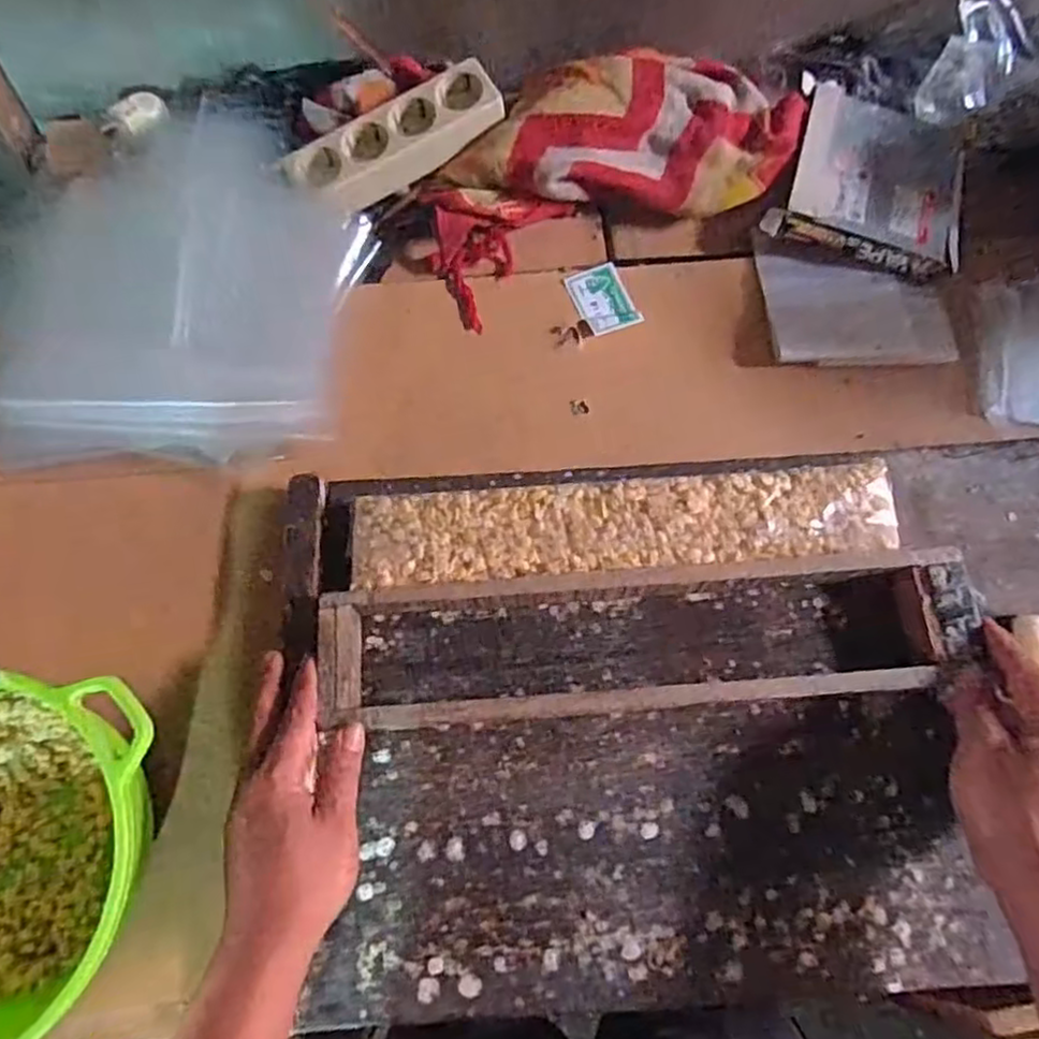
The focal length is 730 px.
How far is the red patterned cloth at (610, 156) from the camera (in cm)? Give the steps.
Endpoints: (430, 264), (798, 91)
Physical size: about 34.1 cm
Size in the image = sqrt((798 - 430)^2 + (264 - 91)^2) = 407 px
Distance = focal length * physical size / size in the image = 730 * 34.1 / 407 = 61.2 cm
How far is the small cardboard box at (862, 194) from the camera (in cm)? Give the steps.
Endpoints: (797, 160), (960, 225)
Physical size: about 14.9 cm
Size in the image = sqrt((960 - 797)^2 + (225 - 160)^2) = 175 px
Distance = focal length * physical size / size in the image = 730 * 14.9 / 175 = 62.2 cm
